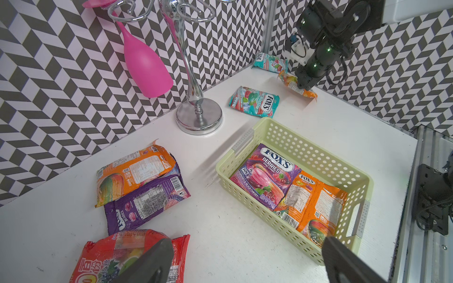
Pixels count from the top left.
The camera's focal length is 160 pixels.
**how far and which way, in camera directions (left/right, up/down, forward/back), is the pale green basket at (x=316, y=161) from the purple bag at (x=145, y=202)? (in cm) Positive means right and down and forward. Answer in JSON.**
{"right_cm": 40.2, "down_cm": -8.2, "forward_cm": 6.0}

**For horizontal alignment with the stationary gripper, must the orange bag at (x=136, y=169) be moved to the left? Answer in JSON.**
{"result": false}

**Would advancing the gripper 46 cm along its pointing direction carry the fingertips beyond the point level with the orange bag at (x=136, y=169)? Answer in JSON.**
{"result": true}

